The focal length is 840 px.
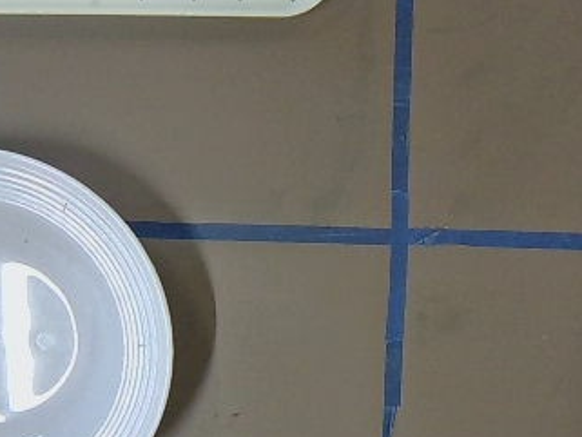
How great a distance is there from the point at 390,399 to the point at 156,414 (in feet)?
0.443

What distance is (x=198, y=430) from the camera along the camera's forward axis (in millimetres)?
516

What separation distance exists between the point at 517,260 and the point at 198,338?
0.195 meters

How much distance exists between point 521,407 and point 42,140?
0.322 m

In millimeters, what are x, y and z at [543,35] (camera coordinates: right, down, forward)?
(145, -106, 474)

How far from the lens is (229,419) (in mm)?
513

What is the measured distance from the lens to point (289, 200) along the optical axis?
0.499m

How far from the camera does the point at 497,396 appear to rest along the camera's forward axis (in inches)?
19.41

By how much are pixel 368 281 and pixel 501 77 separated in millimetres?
143

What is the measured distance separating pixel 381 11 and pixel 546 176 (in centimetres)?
13.5

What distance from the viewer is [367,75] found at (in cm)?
48.8

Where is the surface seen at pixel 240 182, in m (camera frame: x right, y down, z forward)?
(-0.029, -0.021, 0.501)

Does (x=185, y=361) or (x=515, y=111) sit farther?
(x=185, y=361)

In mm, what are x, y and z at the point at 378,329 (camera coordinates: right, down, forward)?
(52, 66, 499)

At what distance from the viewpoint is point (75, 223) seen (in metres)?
0.483

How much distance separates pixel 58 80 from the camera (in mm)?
509

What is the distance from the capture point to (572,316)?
484mm

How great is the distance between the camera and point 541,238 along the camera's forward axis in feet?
1.585

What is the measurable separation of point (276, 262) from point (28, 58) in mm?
184
